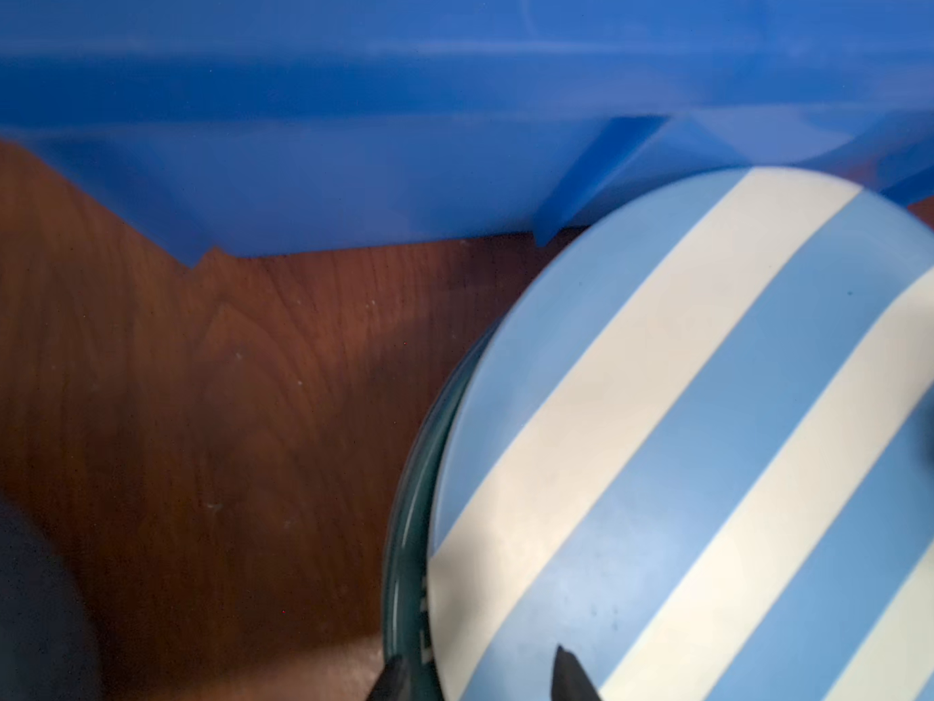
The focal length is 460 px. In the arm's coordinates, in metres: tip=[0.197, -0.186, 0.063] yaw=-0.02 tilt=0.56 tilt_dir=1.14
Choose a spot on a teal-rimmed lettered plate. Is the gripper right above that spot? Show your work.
Teal-rimmed lettered plate: pixel (408, 556)
Going straight down, the gripper lands at: (458, 633)
Gap right in the image ≈ -0.012 m
Gap up in the image ≈ 0.018 m
Image right, in the arm's axes = (cos(yaw), sin(yaw)) = (cos(-0.02), sin(-0.02)) = (1.000, -0.020)
Image up, in the arm's axes = (-sin(yaw), cos(yaw)) = (0.020, 1.000)
Move = gap right × image right + gap up × image up = -0.012 × (1.000, -0.020) + 0.018 × (0.020, 1.000) = (-0.012, 0.018) m
Target = tip + move = (0.197, -0.186) + (-0.012, 0.018) = (0.185, -0.168) m
Distance to move = √((-0.012)² + 0.018²) = 0.022 m
Lined up (within 0.02 m)? 0.022 ≥ 0.02, so no
